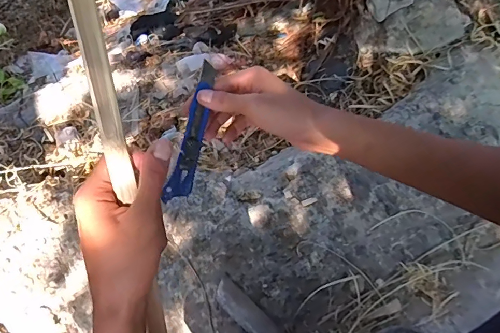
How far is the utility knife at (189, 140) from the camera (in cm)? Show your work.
Edges: (210, 63), (166, 202)
Physical size across the line of sight ≈ 16.5 cm
Apparent size = √((210 − 166)² + (202 − 63)²) = 146 px
Focal length ≈ 390 px
Distance from the camera = focal length × physical size ÷ apparent size = 390 × 16.5 ÷ 146 = 44.1 cm
